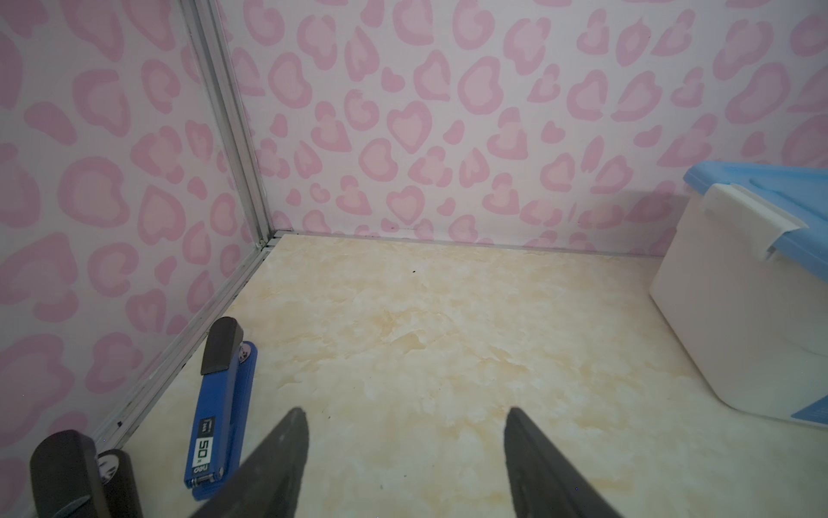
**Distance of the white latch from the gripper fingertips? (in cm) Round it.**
about 38 cm

